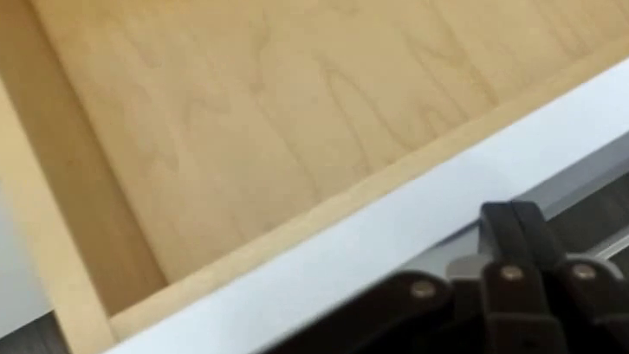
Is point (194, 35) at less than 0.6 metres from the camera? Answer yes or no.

Yes

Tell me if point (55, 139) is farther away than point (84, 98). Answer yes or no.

No

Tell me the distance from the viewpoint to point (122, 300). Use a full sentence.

From the look of it, point (122, 300) is 0.203 metres from the camera.

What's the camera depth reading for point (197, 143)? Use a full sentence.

The z-distance from the camera to point (197, 143) is 0.286 metres.

